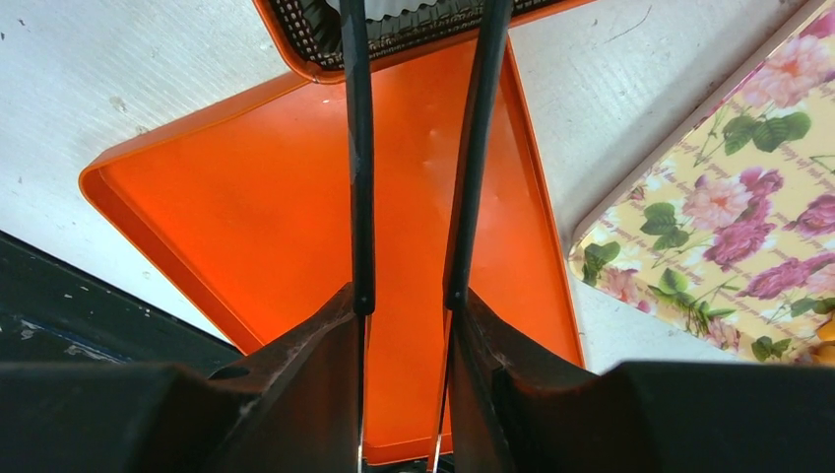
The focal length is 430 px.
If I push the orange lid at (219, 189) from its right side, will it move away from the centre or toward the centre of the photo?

away from the centre

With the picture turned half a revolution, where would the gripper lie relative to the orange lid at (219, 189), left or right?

left

